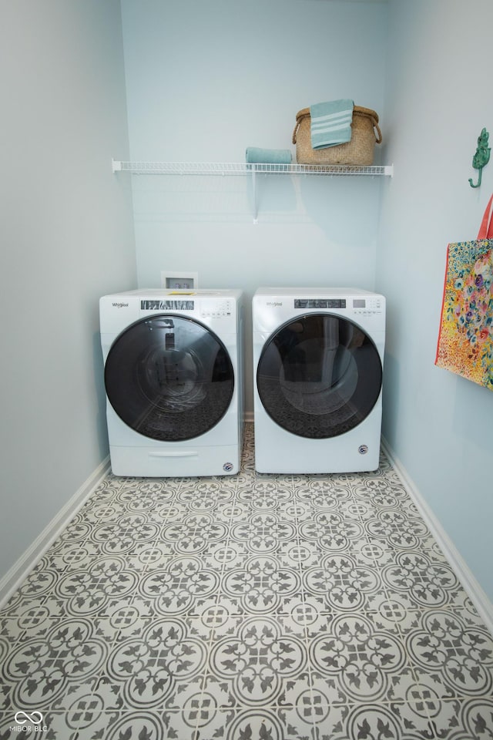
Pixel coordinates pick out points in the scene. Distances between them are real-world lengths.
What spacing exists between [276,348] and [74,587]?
1.15 m

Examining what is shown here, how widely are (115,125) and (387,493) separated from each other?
7.47 feet

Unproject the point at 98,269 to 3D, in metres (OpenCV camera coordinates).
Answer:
(-0.71, -0.48, 1.80)

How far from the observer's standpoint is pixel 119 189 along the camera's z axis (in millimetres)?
2023

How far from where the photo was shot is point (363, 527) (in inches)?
58.4

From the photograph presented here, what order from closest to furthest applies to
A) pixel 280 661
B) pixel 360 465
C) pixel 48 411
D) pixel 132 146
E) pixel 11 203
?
1. pixel 280 661
2. pixel 11 203
3. pixel 48 411
4. pixel 360 465
5. pixel 132 146

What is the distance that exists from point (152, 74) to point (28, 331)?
1.69m

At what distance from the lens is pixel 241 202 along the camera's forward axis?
2193 millimetres

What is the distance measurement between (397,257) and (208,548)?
1.60 m

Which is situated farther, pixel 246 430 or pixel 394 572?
pixel 246 430

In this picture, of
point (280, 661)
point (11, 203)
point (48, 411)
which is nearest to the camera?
point (280, 661)

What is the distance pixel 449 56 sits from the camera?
133 cm

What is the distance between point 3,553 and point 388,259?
6.90ft

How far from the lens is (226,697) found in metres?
0.91

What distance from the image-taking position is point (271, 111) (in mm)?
2086

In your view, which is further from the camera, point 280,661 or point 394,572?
point 394,572

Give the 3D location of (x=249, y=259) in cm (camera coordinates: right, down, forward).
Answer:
(2, -67, 227)

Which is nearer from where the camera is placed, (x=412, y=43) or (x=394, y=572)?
(x=394, y=572)

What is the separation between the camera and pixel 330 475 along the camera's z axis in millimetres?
1863

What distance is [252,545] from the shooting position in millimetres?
1403

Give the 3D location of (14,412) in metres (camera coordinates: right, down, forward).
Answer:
(-0.77, 0.14, 1.24)

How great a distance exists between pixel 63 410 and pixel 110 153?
1326mm

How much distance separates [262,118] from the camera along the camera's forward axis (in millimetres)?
2096
